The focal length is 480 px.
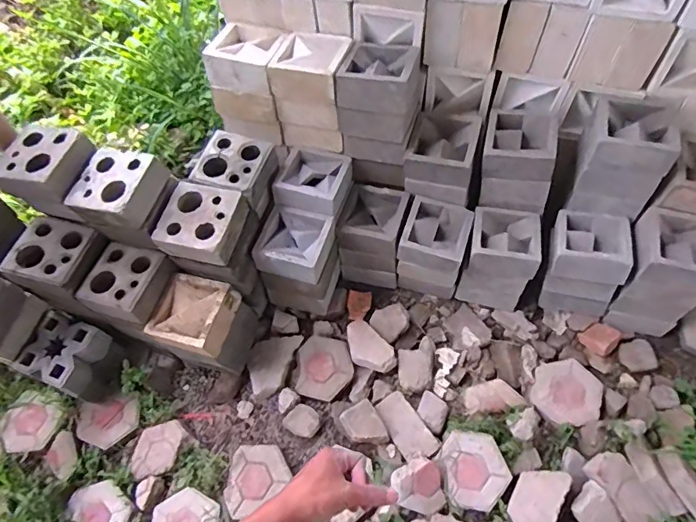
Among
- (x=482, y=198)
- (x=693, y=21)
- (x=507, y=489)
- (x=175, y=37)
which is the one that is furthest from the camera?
(x=175, y=37)

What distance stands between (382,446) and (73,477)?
900 mm

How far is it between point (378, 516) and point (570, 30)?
1.41 metres

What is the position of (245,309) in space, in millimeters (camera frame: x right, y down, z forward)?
(-318, 151, 1478)

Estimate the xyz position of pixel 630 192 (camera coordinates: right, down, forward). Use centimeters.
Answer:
(80.7, -19.5, 136.4)

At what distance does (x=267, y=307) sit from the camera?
5.235 ft

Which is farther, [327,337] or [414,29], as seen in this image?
[327,337]

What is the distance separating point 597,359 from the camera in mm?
1525

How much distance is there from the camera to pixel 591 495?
4.309ft

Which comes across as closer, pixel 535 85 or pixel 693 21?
pixel 693 21

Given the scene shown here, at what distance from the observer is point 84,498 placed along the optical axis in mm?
1366

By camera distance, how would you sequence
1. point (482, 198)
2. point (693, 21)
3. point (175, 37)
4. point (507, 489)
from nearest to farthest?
point (693, 21) → point (507, 489) → point (482, 198) → point (175, 37)

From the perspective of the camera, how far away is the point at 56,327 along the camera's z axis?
1.42 metres

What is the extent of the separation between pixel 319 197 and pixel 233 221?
273 millimetres

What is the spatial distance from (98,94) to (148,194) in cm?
103.3

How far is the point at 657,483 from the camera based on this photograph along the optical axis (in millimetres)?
1307

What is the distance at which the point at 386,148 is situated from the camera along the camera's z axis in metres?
1.44

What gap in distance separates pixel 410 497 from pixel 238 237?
871 mm

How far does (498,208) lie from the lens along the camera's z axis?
1.53 metres

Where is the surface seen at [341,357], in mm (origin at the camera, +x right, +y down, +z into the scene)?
(-21, 303, 1500)

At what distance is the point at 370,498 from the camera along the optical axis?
1.683 ft

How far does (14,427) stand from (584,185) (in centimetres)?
184.5
